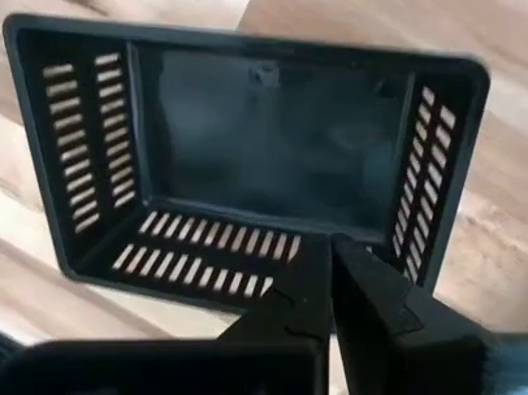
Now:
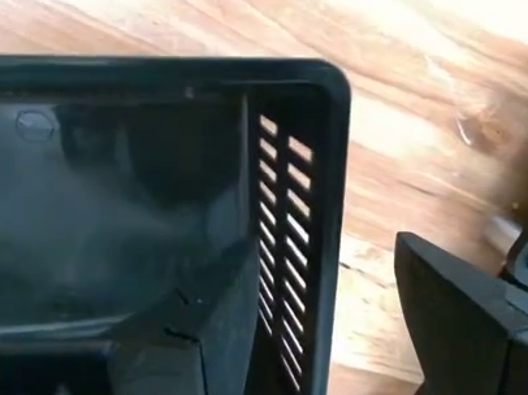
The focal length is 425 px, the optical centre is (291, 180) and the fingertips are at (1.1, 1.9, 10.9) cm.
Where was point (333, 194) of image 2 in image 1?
[463, 155]
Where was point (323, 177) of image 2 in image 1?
[460, 139]
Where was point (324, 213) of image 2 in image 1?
[454, 169]
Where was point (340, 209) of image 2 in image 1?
[467, 169]
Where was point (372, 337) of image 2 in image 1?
[485, 289]
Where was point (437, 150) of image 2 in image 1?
out of view
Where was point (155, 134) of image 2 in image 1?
[342, 90]
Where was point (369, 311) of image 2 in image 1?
[486, 265]
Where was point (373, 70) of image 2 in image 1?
out of view
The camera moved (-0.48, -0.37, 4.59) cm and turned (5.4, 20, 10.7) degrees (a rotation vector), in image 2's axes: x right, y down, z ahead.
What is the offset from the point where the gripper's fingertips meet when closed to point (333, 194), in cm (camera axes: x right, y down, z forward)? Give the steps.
Same point in image 1: (463, 155)
Lens distortion: small
With the camera's turn undone = (463, 155) rotated by (-5.4, -20, -10.7) degrees = (303, 180)
Shift in x = 303 - 333 = -30 px
Pixels from centre = 303 - 291 = 12 px
Depth = (focal length * move right - pixels from centre * move ahead) / shift = (425 * (-0.48) - 12 * 4.59) / (-30) = (-204 - 55.08) / (-30) = -259.08 / (-30) = 8.6 cm
Right of the camera = (x - centre x) * depth / focal length = (333 - 291) * 8.6 / 425 = 0.8 cm
Down from the camera = (y - centre y) * depth / focal length = (194 - 180) * 8.6 / 425 = 0.3 cm
From the fingertips = (right, down, depth) - fingertips = (0.8, 0.3, 8.6) - (1.1, 1.9, 10.9) = (-0.3, -1.6, -2.3) cm
If I closed now, would that point be between the fingertips? no
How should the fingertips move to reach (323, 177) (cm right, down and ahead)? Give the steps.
Same point in image 1: (460, 139)
Lens distortion: small
With the camera's turn undone = (460, 139) rotated by (-5.4, -20, -10.7) degrees = (298, 166)
Shift in x = 298 - 323 = -25 px
Pixels from centre = 298 - 291 = 7 px
Depth = (focal length * move right - pixels from centre * move ahead) / shift = (425 * (-0.48) - 7 * 4.59) / (-25) = (-204 - 32.13) / (-25) = -236.13 / (-25) = 9.4 cm
Right of the camera = (x - centre x) * depth / focal length = (323 - 291) * 9.4 / 425 = 0.7 cm
Down from the camera = (y - centre y) * depth / focal length = (177 - 180) * 9.4 / 425 = -0.1 cm
From the fingertips = (right, down, depth) - fingertips = (0.7, -0.1, 9.4) - (1.1, 1.9, 10.9) = (-0.4, -2.0, -1.5) cm
If I closed now, would that point be between the fingertips? no
